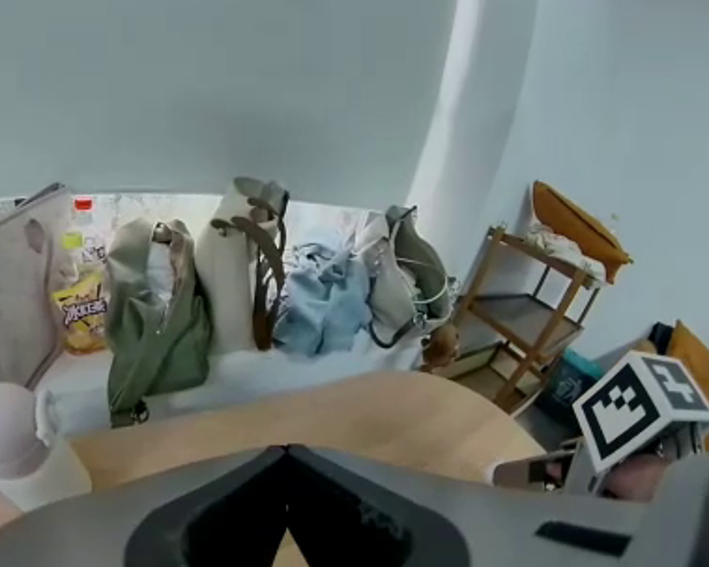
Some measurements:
### Camera-to-pixel <395, 173> range? Reply in plain English.
773mm from the camera.

### Which has the larger depth value, pixel <90, 109> or pixel <397, 326>? Reply in plain English.
It would be pixel <397, 326>.

### How far does pixel <152, 358> lie from the point of view of this shot? Reply in plain English.
It's 296mm away.

